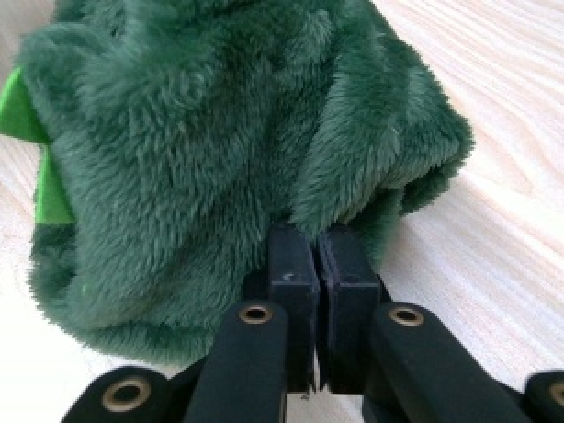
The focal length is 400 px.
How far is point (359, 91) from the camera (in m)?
0.084
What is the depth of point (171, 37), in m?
0.076
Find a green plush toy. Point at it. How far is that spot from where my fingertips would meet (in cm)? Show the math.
Where the fingertips would meet: at (299, 243), depth ≈ 11.2 cm
Green plush toy: at (226, 114), depth ≈ 8.0 cm
Forward = object depth − fingertip depth = 8.0 − 11.2 = -3.2 cm
Right of the fingertips ≈ -1.7 cm
Down from the fingertips ≈ -2.8 cm
Distance = √(forward² + right² + down²) = √((-3.2)² + (-1.7)² + (-2.8)²) = 4.6 cm
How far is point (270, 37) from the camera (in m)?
0.081
